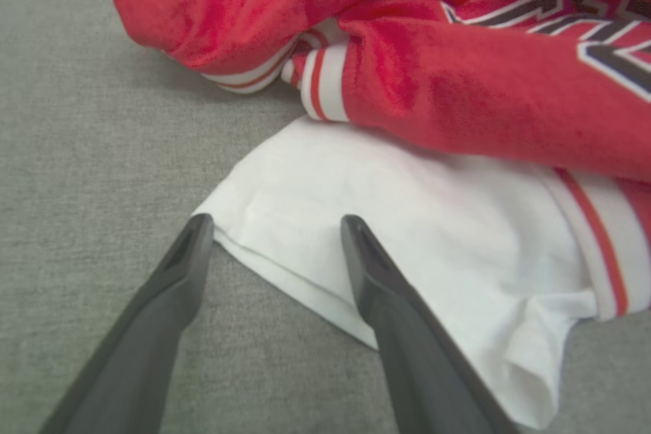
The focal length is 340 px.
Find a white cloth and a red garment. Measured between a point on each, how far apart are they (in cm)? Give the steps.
White cloth: at (462, 216), depth ≈ 11.7 cm
Red garment: at (556, 71), depth ≈ 9.7 cm
Difference across the image ≈ 4.8 cm
Depth difference = 11.7 - 9.7 = 2.0 cm
Distance = sqrt(difference across the image^2 + depth difference^2) = sqrt(4.8^2 + 2.0^2) = 5.2 cm
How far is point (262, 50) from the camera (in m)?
0.125
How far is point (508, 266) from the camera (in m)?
0.111
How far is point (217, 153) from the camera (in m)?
0.136
